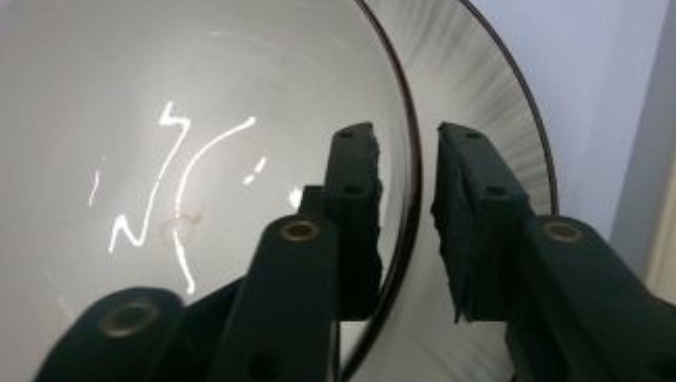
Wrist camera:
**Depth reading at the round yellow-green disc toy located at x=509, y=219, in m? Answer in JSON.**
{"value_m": null}

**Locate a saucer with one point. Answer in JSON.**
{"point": [476, 109]}

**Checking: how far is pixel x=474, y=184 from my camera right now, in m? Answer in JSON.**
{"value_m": 0.081}

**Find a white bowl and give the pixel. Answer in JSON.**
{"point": [142, 172]}

